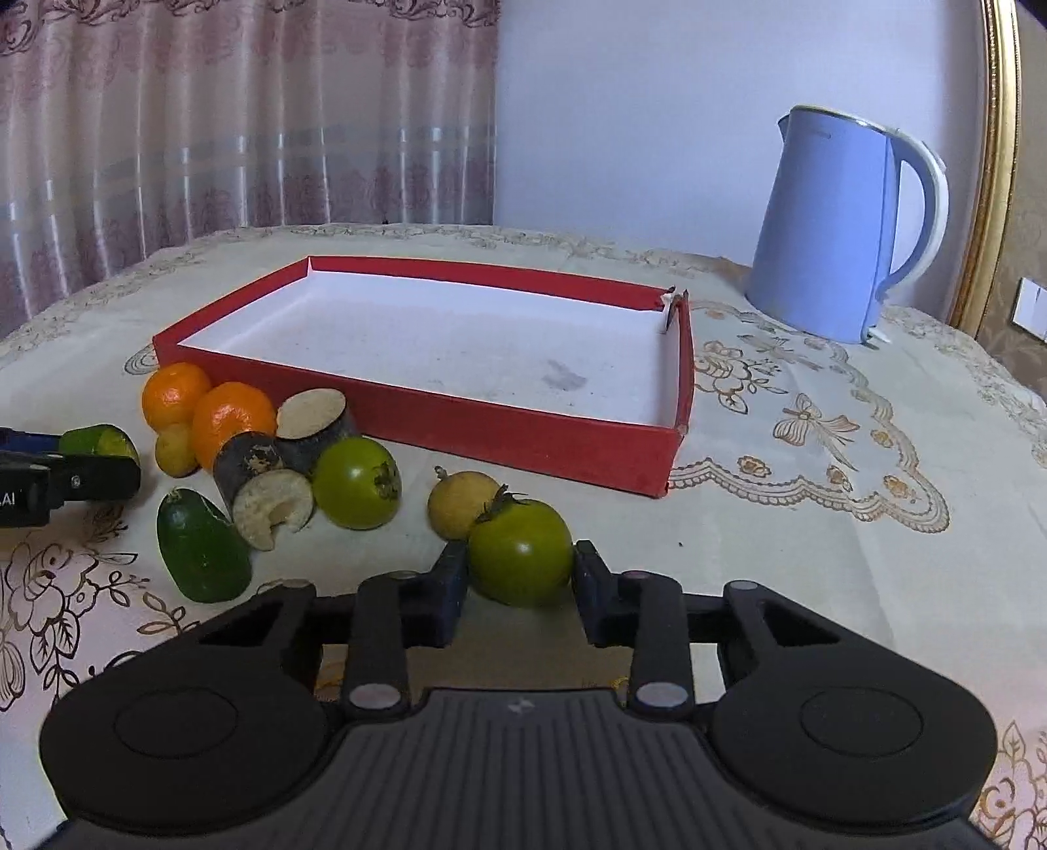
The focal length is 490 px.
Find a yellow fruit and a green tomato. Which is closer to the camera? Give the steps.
Yellow fruit: pixel (459, 497), depth ≈ 17.1 cm
Green tomato: pixel (521, 547), depth ≈ 14.7 cm
Compare the depths: 14.7 < 17.1
Closer: green tomato
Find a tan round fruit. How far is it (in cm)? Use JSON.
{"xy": [176, 458], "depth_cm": 18.9}
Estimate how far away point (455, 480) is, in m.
0.175
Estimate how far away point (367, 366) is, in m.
0.290
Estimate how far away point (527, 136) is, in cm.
117.0
